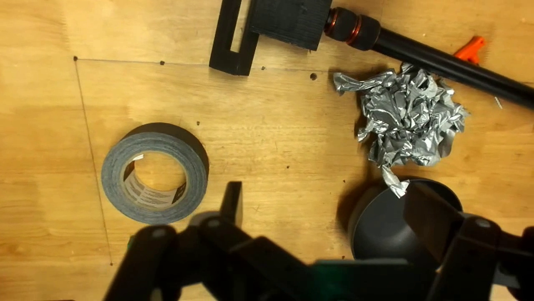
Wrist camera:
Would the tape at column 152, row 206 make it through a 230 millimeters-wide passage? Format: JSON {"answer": true}
